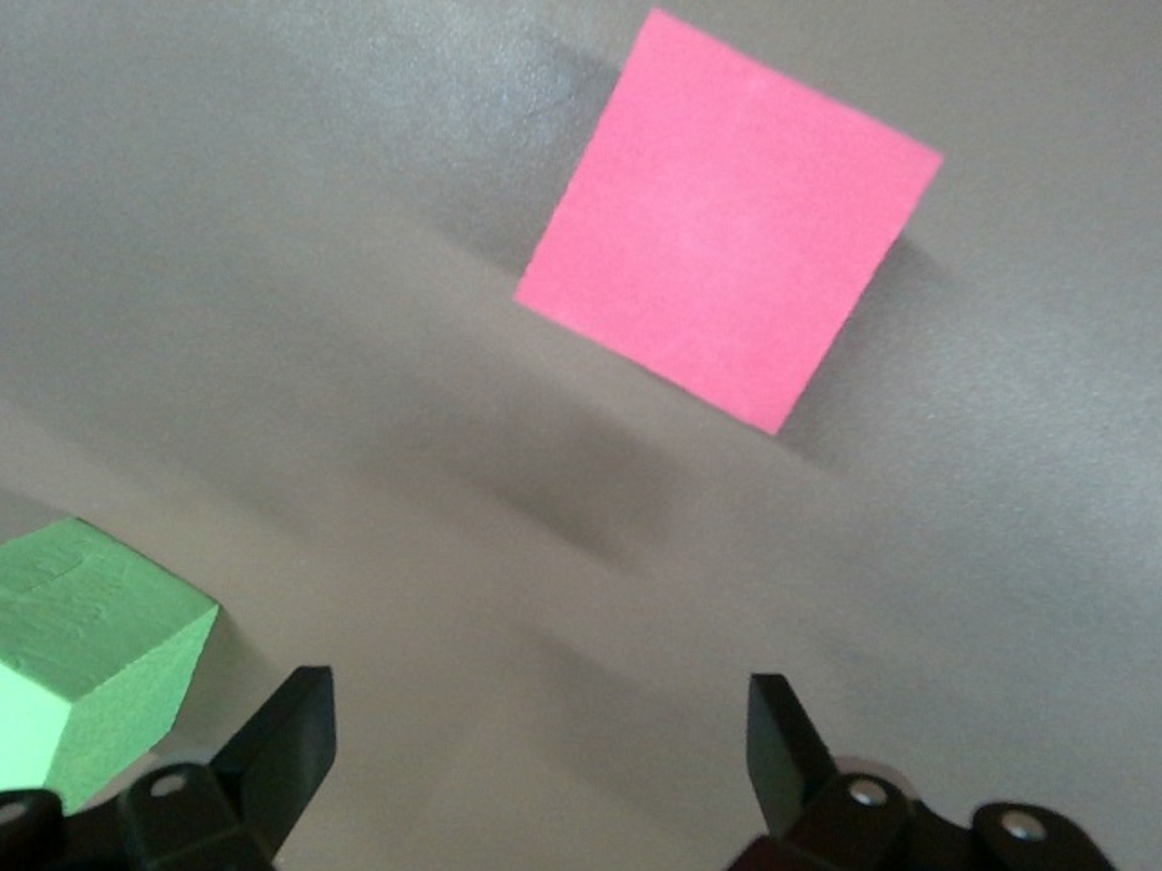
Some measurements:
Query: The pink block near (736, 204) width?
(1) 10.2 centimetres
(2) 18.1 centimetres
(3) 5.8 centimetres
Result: 3
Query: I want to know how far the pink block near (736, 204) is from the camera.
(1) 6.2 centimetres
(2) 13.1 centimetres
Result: 2
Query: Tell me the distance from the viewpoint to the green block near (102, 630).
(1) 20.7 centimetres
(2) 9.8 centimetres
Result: 1
